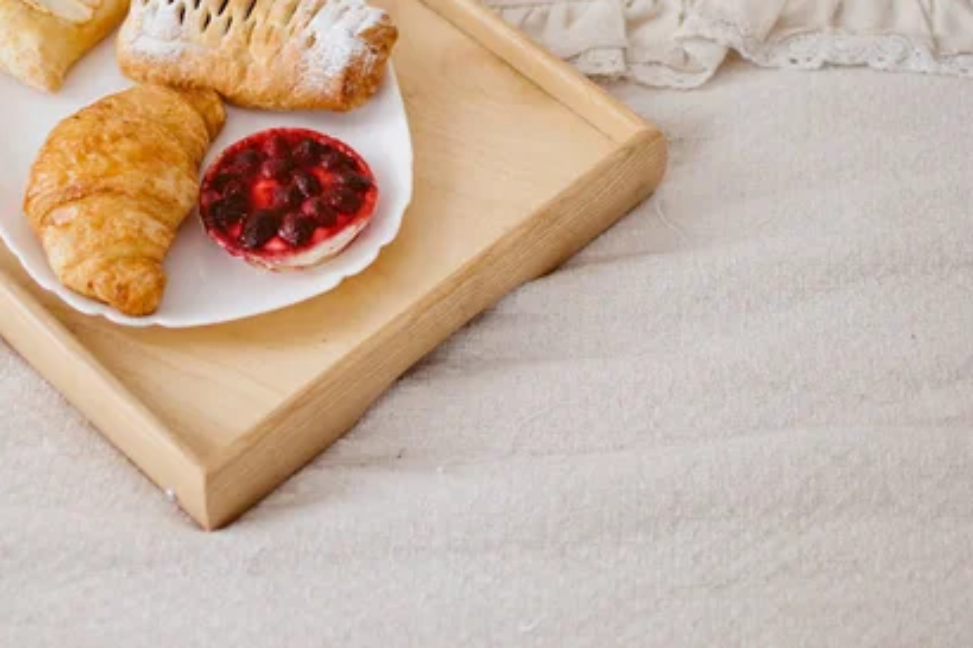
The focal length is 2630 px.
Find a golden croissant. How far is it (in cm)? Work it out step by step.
Location: (122, 191)
Edges: (74, 290), (167, 89)
Apparent span = sqrt((167 - 74)^2 + (290 - 89)^2) = 221 px
Actual span: about 10.5 cm
Distance from the camera = focal length * actual span / apparent span = 2630 * 10.5 / 221 = 125.0 cm
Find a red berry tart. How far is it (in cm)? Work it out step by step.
Location: (288, 198)
Edges: (200, 207), (376, 191)
Apparent span = sqrt((376 - 200)^2 + (207 - 191)^2) = 177 px
Actual span: about 8.4 cm
Distance from the camera = focal length * actual span / apparent span = 2630 * 8.4 / 177 = 124.8 cm
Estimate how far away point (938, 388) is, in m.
1.265
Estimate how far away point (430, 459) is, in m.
1.224
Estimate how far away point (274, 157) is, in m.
1.264
